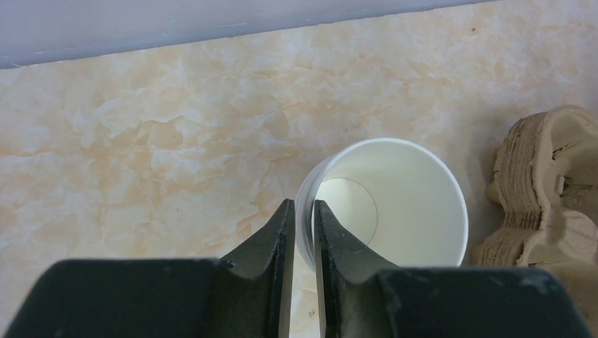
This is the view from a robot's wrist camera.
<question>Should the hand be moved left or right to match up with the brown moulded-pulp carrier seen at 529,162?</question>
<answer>right</answer>
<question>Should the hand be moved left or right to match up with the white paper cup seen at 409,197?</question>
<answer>right</answer>
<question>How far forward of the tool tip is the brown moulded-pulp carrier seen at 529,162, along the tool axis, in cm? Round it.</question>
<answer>8</answer>
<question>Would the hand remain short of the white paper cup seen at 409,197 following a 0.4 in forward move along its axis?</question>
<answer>Yes</answer>
